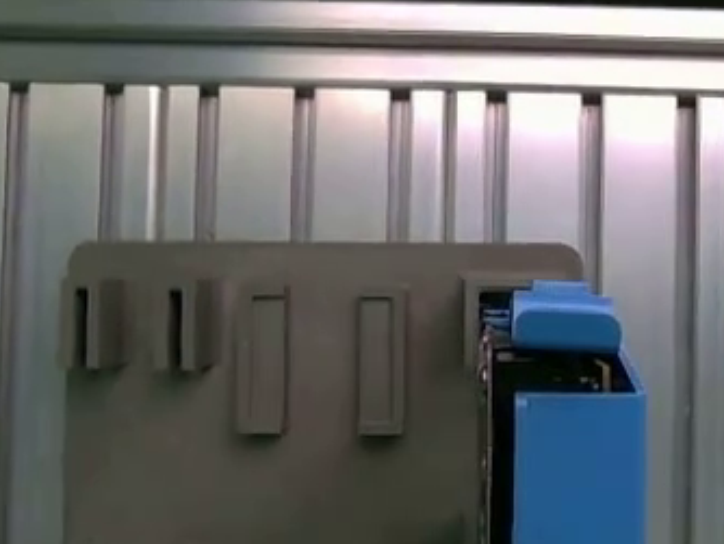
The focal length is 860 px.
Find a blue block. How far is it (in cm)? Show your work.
Position in the image: (582, 441)
Endpoints: (514, 461), (644, 461)
Size in the image = 644 − 514 = 130 px
True size ≈ 1.9 cm
Depth = focal length × true size ÷ size in the image = 860 × 1.9 ÷ 130 = 12.6 cm
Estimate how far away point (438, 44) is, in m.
0.357
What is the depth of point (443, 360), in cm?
34.3
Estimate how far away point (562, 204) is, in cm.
35.5
